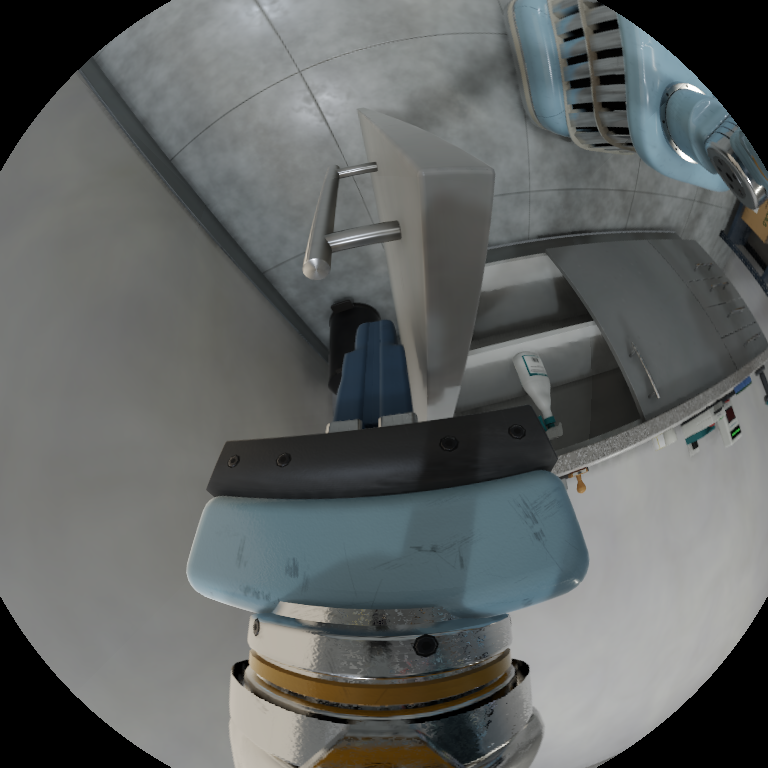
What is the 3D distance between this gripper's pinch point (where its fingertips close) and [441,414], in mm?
57

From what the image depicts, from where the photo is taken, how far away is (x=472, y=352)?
708mm

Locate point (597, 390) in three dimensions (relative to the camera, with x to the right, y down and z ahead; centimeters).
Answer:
(93.3, 2.8, 89.3)

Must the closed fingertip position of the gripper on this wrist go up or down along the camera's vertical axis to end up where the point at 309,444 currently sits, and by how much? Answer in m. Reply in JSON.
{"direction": "down", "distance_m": 0.041}

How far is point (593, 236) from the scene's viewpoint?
0.79 metres

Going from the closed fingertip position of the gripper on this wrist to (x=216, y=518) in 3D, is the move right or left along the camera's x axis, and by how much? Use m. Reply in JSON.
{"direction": "left", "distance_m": 0.040}

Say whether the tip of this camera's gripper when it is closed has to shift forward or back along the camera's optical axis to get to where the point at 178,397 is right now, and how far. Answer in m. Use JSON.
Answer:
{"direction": "forward", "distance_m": 0.337}

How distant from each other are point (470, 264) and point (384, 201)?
0.543ft

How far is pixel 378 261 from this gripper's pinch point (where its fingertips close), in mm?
929

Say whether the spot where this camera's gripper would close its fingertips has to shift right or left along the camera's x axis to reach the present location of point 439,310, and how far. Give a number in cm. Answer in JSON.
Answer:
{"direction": "right", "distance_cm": 2.0}

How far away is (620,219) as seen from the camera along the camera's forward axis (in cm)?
69.4

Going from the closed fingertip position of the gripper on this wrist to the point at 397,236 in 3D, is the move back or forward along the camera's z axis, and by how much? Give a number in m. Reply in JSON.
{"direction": "back", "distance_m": 0.046}

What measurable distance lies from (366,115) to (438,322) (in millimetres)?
251

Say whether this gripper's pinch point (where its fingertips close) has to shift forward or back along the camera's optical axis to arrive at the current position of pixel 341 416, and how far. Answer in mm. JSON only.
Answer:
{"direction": "back", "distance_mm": 63}

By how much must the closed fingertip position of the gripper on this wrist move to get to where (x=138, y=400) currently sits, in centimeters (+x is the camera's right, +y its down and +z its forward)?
(-50.5, 5.8, 22.7)

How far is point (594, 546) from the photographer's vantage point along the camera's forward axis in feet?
2.16

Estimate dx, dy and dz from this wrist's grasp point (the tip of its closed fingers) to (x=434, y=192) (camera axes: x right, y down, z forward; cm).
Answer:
(1.3, -1.7, -10.6)

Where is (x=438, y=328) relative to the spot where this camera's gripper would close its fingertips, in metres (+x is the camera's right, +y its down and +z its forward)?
(0.021, 0.005, -0.065)

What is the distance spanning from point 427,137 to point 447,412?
14.0cm

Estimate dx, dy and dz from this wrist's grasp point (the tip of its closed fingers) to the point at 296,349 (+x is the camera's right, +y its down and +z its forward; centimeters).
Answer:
(-37.8, -12.6, 95.0)
